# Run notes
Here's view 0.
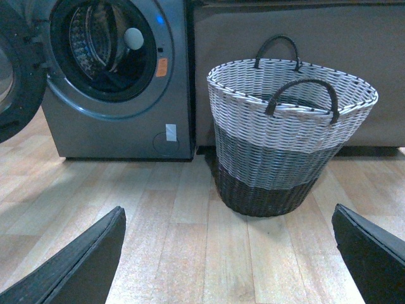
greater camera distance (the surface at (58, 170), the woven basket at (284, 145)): The surface at (58, 170).
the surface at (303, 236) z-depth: 73.7 centimeters.
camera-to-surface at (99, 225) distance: 8.8 centimeters.
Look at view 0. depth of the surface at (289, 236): 73.8 centimeters.
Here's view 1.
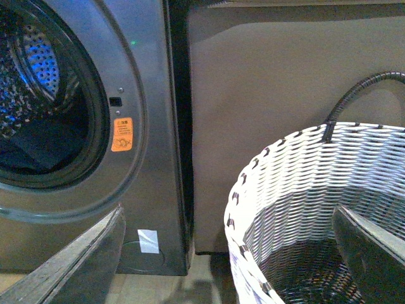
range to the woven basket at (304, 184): 41.2 centimeters.
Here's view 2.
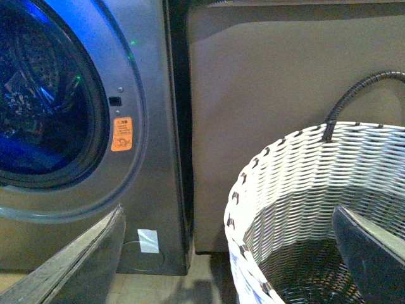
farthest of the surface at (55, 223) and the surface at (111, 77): The surface at (55, 223).
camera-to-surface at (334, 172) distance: 41.5 centimeters.
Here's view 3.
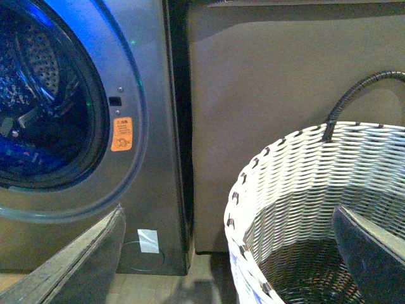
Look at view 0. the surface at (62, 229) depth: 77.5 centimeters.
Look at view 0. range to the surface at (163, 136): 96.4 centimeters.
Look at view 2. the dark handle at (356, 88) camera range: 35.0 centimeters.
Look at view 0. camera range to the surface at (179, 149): 99.5 centimeters.
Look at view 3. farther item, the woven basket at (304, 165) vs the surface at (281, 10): The woven basket at (304, 165).
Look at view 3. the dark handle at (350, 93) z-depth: 35.2 centimeters.
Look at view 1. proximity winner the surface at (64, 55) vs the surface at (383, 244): The surface at (383, 244).
